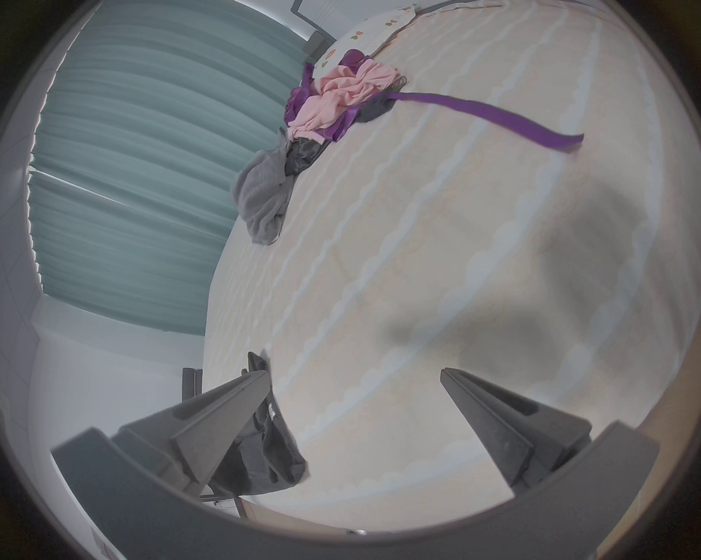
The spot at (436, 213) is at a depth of 13.6 centimeters.
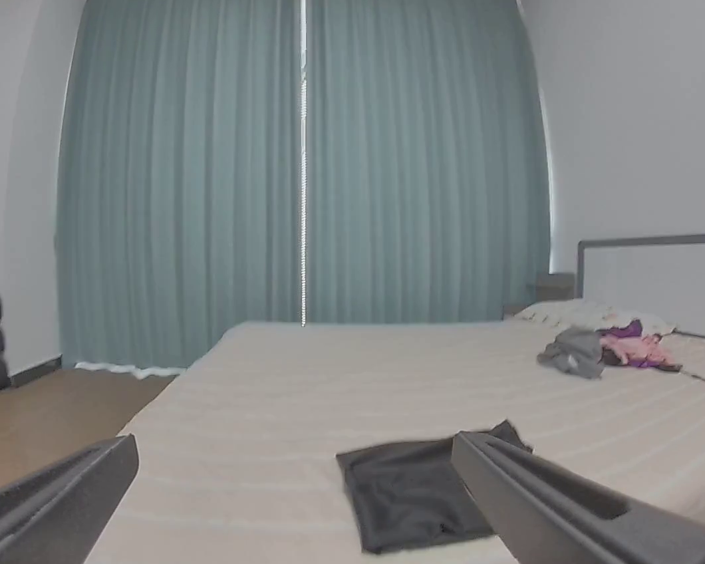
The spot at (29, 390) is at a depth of 134.8 centimeters.
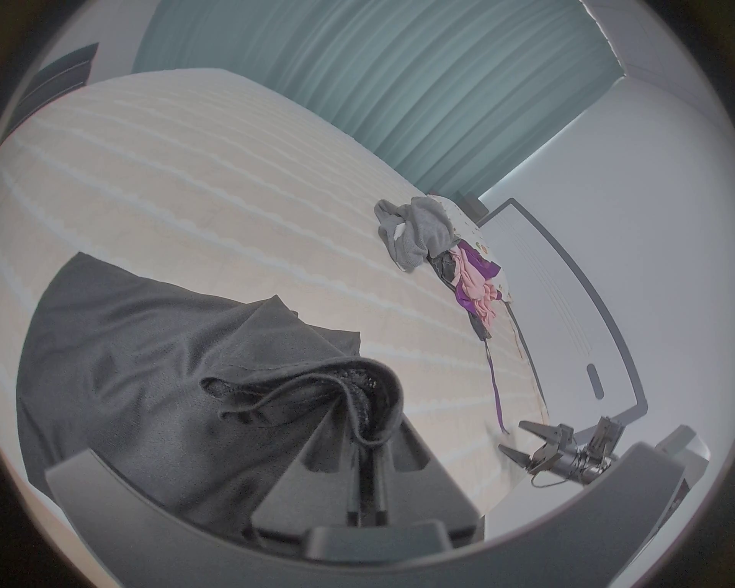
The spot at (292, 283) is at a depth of 21.8 centimeters.
